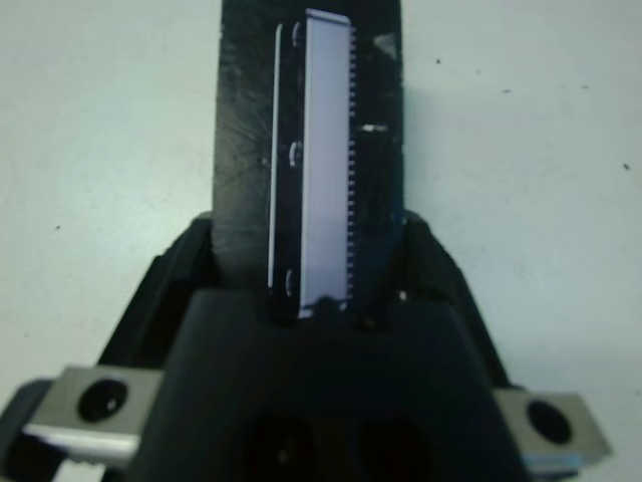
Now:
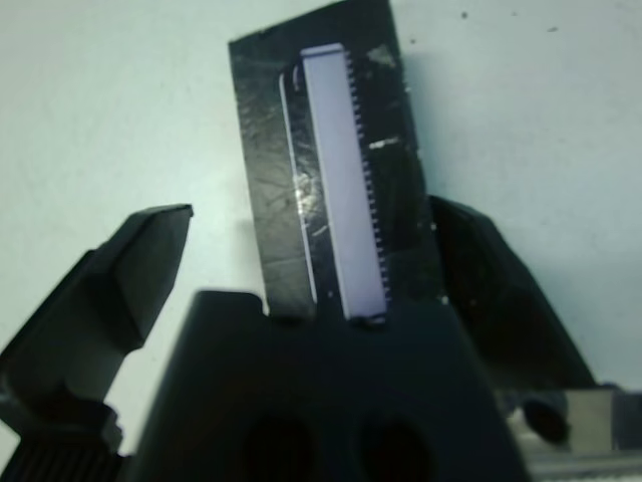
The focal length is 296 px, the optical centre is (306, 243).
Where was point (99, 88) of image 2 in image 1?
[107, 87]
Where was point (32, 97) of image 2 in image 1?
[38, 79]
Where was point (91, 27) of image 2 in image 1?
[115, 36]
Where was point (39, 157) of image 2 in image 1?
[27, 131]
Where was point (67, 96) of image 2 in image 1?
[74, 86]
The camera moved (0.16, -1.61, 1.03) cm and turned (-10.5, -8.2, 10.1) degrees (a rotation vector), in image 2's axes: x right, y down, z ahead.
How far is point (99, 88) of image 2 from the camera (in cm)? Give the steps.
Same point in image 1: (107, 87)
Lens distortion: small
Corrected for the turn = (107, 87) rotated by (10.5, 8.2, -10.1) degrees = (118, 65)
Disparity in y = 65 - 88 = -23 px
Pixels from centre = 65 - 243 = -178 px
Depth = (focal length · move down - pixels from centre · move ahead) / disparity = (296 · (-1.61) - (-178) · 1.03) / (-23) = (-476.56 - (-183.34)) / (-23) = -293.22 / (-23) = 12.7 cm
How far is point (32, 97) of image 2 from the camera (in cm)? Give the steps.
Same point in image 1: (38, 79)
Lens distortion: too large to triangulate
Depth ≈ 12.9 cm
